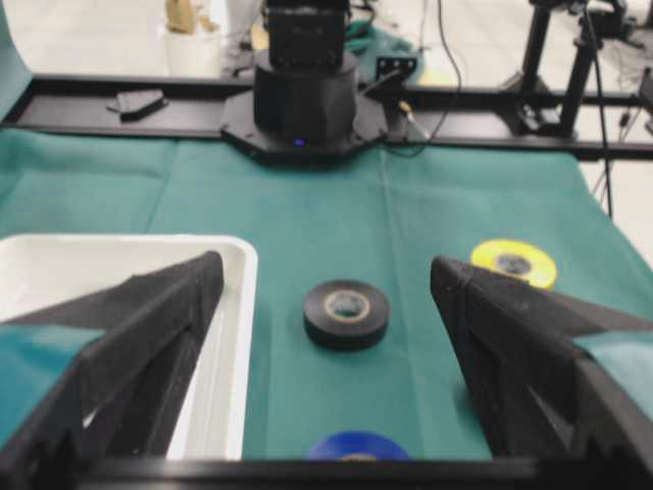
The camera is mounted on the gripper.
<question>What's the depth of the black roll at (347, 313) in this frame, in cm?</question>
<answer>53 centimetres</answer>
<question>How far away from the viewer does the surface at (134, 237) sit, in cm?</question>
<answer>54 centimetres</answer>
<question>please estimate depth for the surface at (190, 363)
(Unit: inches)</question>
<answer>6 inches</answer>
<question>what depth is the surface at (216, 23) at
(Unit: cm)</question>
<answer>335 centimetres</answer>
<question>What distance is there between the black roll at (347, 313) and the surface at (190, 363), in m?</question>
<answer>0.39 metres</answer>
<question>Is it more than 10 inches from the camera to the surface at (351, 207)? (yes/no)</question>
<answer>yes</answer>
